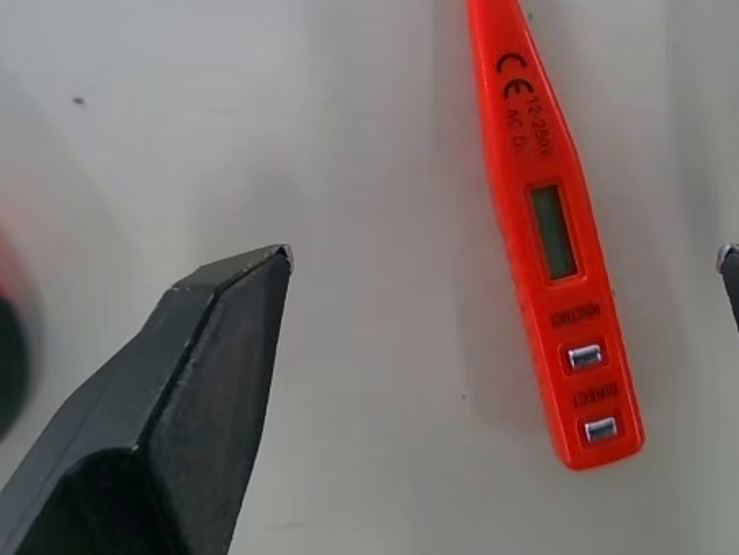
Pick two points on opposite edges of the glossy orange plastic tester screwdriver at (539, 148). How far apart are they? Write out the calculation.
Real size: about 1.6 cm
Edges: (487, 161), (573, 140)
Size in the image = sqrt((573 - 487)^2 + (161 - 140)^2) = 89 px
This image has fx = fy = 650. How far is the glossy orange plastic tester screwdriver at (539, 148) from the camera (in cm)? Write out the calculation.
Depth = focal length * real size / size in the image = 650 * 1.6 / 89 = 11.7 cm
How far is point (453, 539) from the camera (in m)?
0.126
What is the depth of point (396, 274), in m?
0.121
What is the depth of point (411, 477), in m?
0.124
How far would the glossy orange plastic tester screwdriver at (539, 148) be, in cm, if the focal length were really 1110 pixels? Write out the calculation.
Depth = focal length * real size / size in the image = 1110 * 1.6 / 89 = 20.0 cm
